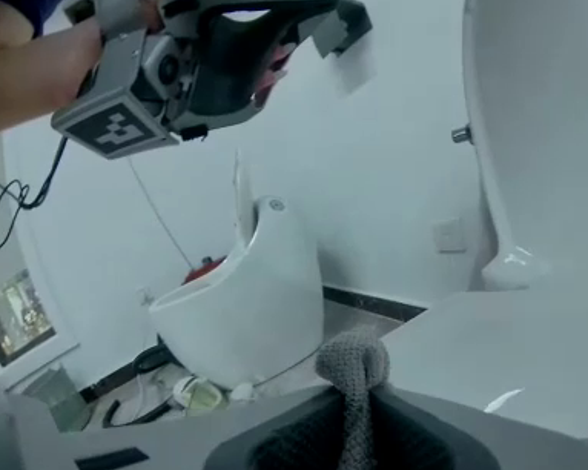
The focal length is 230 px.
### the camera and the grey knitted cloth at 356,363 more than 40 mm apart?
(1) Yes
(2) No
1

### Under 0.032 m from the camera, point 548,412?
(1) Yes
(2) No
2

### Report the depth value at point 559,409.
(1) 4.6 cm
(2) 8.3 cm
1

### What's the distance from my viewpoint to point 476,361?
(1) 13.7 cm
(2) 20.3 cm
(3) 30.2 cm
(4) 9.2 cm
4

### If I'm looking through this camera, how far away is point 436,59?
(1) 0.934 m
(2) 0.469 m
2

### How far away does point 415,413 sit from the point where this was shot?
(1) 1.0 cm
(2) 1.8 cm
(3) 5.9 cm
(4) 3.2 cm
3

